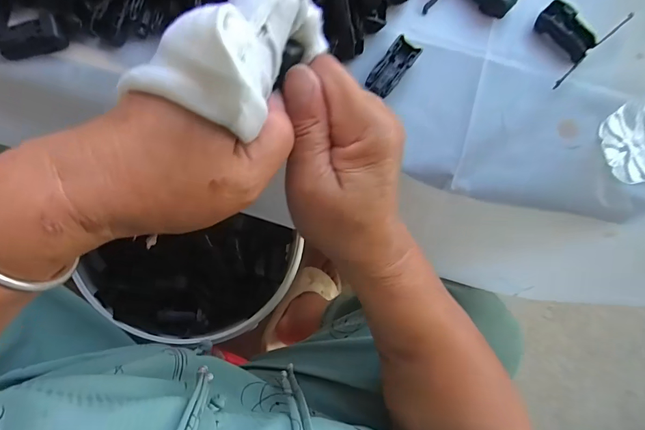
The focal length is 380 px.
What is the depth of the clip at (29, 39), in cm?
26.5
